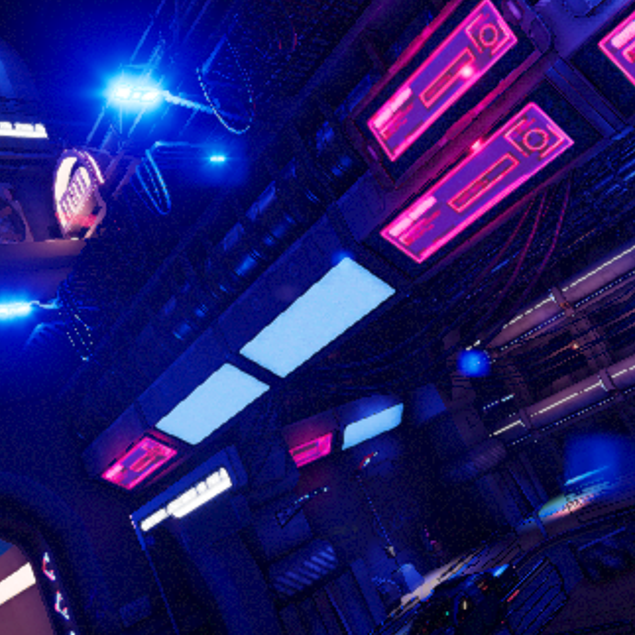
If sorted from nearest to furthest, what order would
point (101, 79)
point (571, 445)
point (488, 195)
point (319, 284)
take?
1. point (488, 195)
2. point (319, 284)
3. point (571, 445)
4. point (101, 79)

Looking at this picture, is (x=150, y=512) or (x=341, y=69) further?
(x=150, y=512)

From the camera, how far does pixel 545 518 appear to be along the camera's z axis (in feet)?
91.6

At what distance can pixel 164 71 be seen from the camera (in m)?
23.6

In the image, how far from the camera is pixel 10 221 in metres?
28.6

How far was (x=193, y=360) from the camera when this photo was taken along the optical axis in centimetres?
1690

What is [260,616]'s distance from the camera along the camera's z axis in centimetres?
2061

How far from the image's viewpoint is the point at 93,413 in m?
22.0

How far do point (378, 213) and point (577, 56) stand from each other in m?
4.37

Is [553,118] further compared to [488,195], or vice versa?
[488,195]

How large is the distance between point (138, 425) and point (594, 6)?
16333 millimetres

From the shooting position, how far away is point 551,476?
32671 millimetres

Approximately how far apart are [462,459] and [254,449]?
16.8 m

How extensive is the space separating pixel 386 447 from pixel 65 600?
1548 cm

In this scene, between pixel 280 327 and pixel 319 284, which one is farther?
pixel 280 327

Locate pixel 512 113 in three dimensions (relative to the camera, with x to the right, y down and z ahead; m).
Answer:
(3.11, -3.24, 9.53)

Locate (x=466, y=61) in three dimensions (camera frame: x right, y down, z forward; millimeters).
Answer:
(2354, -3963, 9410)

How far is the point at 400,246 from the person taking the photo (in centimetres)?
1206

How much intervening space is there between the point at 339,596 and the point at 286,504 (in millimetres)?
3785

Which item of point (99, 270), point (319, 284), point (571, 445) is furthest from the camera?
point (571, 445)

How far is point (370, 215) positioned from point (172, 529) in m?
15.1

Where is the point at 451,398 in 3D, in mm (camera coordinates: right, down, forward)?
(7065, 4109, 31839)

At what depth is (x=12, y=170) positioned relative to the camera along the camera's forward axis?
29370 millimetres
